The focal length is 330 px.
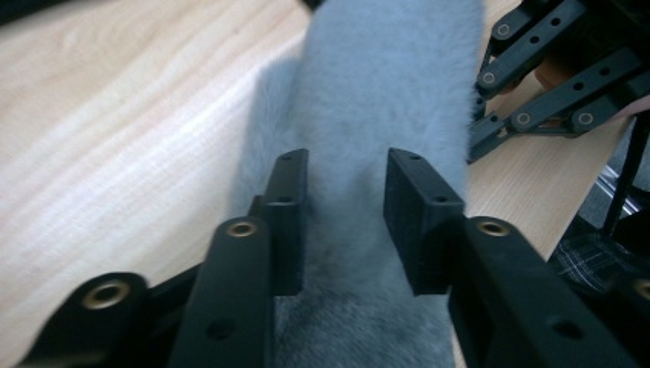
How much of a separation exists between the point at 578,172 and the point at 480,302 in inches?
8.82

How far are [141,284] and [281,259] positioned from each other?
0.096 feet

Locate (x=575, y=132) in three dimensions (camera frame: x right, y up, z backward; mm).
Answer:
(113, 23, -149)

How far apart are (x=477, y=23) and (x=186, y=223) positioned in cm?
17.5

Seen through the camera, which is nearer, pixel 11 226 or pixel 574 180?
pixel 11 226

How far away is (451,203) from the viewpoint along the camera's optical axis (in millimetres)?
76

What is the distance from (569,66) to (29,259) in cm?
27.2

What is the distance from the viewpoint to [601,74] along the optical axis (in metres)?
0.143

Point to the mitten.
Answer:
(384, 115)

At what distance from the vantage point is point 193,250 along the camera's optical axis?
160 millimetres

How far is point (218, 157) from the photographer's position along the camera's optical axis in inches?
7.04

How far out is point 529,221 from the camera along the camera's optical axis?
8.15 inches

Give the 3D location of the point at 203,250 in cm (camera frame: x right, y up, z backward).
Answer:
(-5.9, -3.2, -16.1)

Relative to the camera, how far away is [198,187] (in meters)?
0.171

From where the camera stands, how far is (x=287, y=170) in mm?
96

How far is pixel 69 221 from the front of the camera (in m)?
0.153

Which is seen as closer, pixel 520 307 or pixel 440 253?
pixel 520 307

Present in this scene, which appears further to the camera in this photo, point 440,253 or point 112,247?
point 112,247
